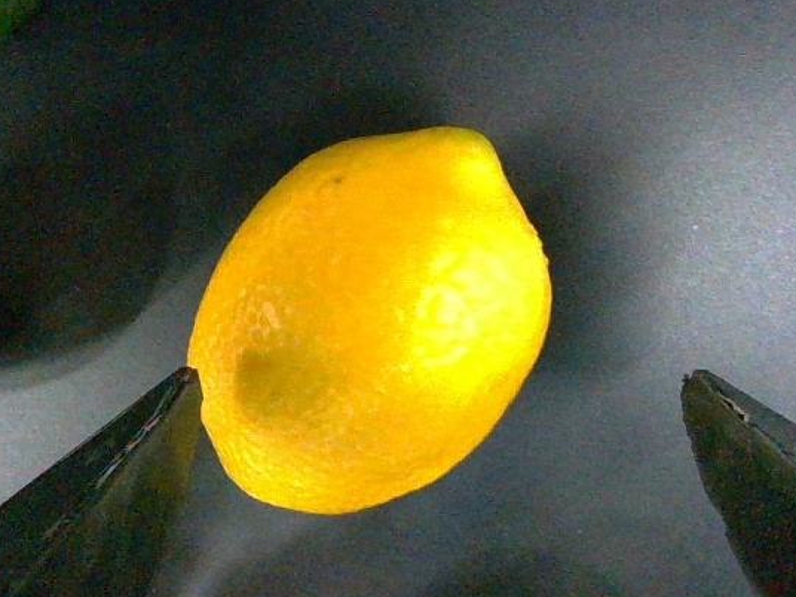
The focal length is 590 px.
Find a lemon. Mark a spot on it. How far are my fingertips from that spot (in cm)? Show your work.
Where the fingertips would meet: at (436, 392), depth ≈ 10.0 cm
Lemon: at (370, 323), depth ≈ 9.4 cm
Ahead = object depth − fingertip depth = 9.4 − 10.0 = -0.6 cm
Right of the fingertips ≈ -1.1 cm
Down from the fingertips ≈ -1.2 cm
Straight-line distance = √(ahead² + right² + down²) = √((-0.6)² + (-1.1)² + (-1.2)²) = 1.7 cm
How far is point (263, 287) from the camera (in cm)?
10.2
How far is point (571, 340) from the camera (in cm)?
14.8
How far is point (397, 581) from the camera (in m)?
0.175
